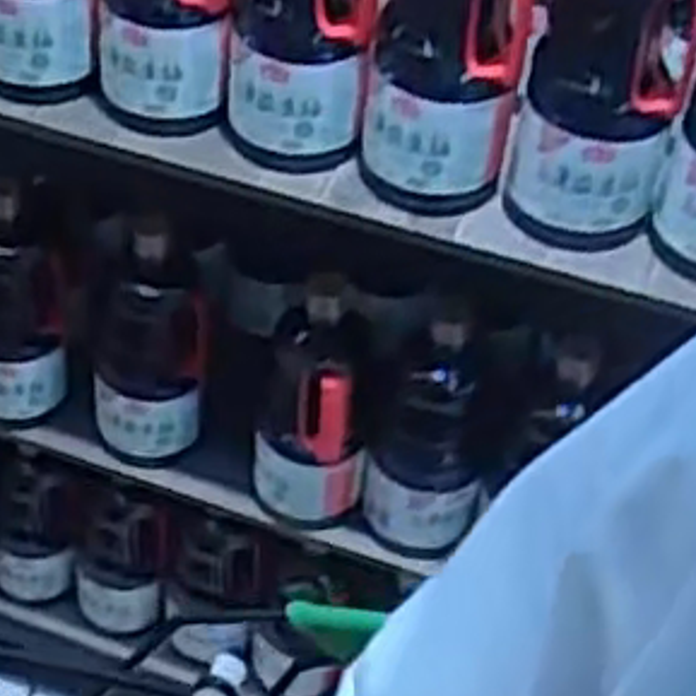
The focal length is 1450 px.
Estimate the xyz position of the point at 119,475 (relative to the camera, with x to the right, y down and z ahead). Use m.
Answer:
(-0.221, 0.123, 1.385)

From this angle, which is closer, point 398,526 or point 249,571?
point 398,526

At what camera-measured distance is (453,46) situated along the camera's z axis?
1.00 m

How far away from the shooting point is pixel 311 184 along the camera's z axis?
3.562 feet

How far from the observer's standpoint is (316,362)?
117.8cm

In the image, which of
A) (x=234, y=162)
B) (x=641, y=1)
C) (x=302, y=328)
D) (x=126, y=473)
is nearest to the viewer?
(x=641, y=1)

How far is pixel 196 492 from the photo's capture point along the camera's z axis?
4.477ft

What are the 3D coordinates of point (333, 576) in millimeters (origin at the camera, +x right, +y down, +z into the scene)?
(-14, 230, 1455)

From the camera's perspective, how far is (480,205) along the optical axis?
105.6cm

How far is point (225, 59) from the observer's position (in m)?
1.06

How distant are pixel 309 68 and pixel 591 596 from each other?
0.74 metres

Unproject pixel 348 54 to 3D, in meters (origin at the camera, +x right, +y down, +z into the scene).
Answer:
(-0.001, -0.204, 1.034)

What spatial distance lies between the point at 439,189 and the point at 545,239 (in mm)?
82

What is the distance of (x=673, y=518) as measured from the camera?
11.98 inches

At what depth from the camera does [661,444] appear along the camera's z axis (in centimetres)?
31.7

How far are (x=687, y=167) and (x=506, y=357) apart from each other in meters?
0.42

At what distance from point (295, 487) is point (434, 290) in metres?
0.24

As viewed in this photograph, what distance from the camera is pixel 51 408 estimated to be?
4.392ft

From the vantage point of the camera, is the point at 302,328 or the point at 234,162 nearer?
the point at 234,162

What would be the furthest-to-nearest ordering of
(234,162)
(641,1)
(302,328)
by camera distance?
(302,328)
(234,162)
(641,1)

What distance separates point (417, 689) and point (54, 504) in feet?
3.60

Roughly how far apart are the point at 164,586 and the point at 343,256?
0.41m
